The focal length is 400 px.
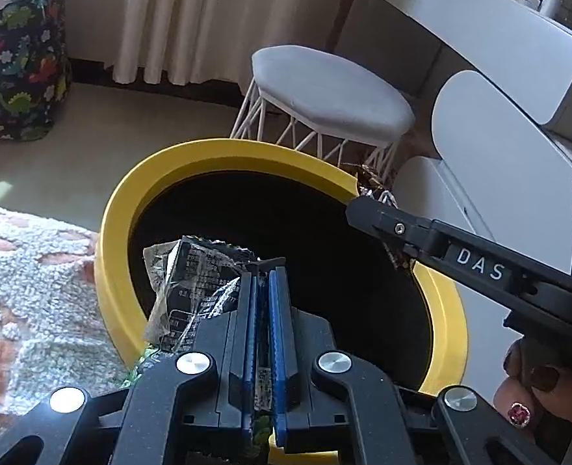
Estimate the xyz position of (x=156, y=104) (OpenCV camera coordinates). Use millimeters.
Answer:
(-445, -437, 1277)

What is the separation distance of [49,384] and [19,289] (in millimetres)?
68

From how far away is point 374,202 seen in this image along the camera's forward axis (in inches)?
8.32

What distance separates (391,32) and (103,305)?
4.361ft

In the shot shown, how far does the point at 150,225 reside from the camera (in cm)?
26.8

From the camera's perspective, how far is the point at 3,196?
32.50 inches

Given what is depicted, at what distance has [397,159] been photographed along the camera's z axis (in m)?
0.846

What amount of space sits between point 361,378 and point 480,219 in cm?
58.5

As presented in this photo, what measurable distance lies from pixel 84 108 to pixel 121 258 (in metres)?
1.166

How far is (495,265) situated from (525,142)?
18.62 inches

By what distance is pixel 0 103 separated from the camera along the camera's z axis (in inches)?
32.30

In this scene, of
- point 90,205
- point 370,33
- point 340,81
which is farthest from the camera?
point 370,33

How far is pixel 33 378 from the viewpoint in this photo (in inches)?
7.24

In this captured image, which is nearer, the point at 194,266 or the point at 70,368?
the point at 194,266

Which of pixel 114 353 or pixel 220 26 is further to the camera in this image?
pixel 220 26

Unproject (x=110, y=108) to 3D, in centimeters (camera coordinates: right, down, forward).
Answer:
(-57.6, -40.2, 118.4)

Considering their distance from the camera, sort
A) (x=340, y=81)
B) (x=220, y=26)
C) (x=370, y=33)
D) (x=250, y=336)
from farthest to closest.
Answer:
(x=370, y=33)
(x=220, y=26)
(x=340, y=81)
(x=250, y=336)

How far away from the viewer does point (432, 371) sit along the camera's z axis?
253 mm

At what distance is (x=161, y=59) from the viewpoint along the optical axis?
1096 mm

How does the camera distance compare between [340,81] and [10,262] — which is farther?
[340,81]

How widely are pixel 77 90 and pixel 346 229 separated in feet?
4.021

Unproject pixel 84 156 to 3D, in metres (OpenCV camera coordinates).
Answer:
(-0.569, -0.207, 1.019)

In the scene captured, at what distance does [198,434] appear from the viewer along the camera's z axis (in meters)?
0.069
